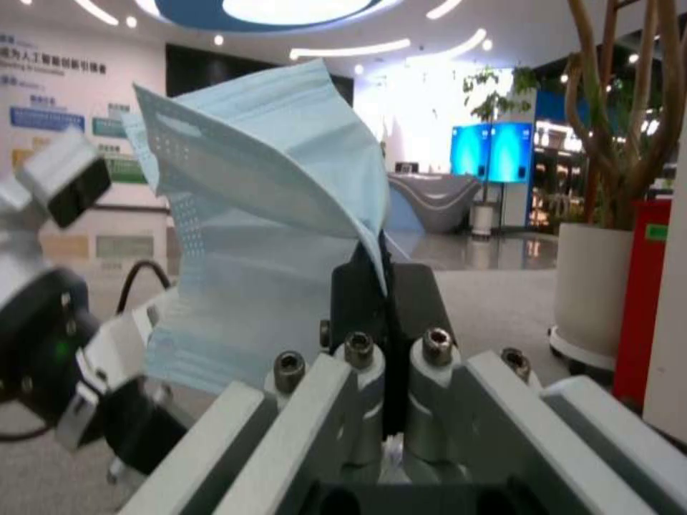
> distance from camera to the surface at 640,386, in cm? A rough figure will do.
118 cm
